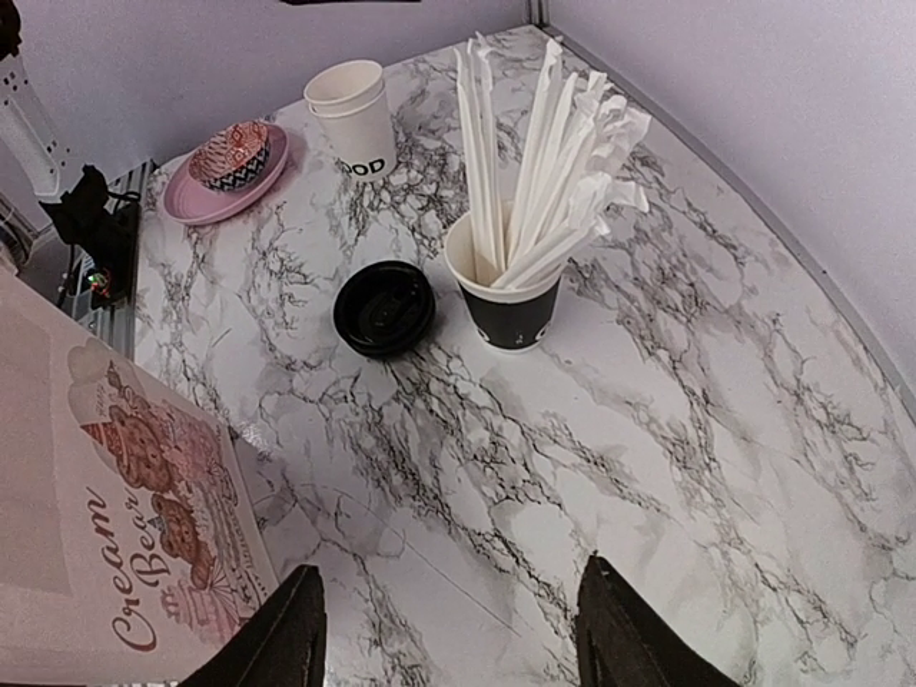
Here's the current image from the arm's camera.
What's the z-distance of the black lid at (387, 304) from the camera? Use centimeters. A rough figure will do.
45 cm.
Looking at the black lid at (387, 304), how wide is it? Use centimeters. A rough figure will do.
9 cm.
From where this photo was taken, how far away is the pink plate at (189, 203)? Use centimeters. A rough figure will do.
61 cm.
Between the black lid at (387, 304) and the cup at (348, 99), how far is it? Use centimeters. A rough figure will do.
21 cm.
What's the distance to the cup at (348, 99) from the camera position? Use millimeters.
453 mm.
